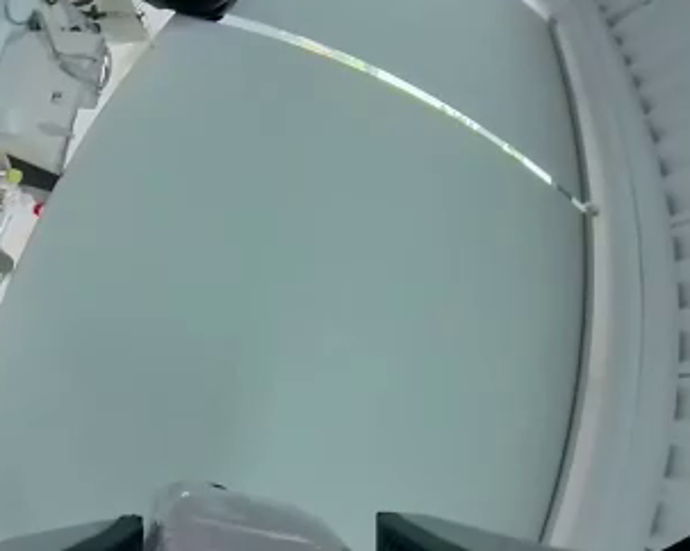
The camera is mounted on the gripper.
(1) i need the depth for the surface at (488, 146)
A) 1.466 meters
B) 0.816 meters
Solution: A) 1.466 meters
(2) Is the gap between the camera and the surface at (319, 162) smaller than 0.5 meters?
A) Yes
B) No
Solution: B) No
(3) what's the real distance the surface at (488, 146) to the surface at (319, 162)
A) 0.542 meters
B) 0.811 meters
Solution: B) 0.811 meters
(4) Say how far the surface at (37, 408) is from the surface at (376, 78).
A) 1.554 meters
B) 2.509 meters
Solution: A) 1.554 meters
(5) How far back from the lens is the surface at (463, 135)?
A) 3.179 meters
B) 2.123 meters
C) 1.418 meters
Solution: C) 1.418 meters
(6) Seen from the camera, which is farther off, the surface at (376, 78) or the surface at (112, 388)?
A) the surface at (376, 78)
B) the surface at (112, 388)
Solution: A) the surface at (376, 78)
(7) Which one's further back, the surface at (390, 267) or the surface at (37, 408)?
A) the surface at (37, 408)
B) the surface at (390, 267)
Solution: B) the surface at (390, 267)
